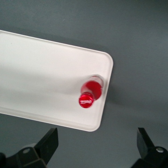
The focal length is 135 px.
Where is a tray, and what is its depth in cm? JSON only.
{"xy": [37, 70], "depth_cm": 42.7}
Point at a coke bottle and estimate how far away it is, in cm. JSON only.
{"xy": [90, 92], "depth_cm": 26.8}
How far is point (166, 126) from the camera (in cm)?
46.2
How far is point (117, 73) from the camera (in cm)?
42.8
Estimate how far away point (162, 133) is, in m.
0.468
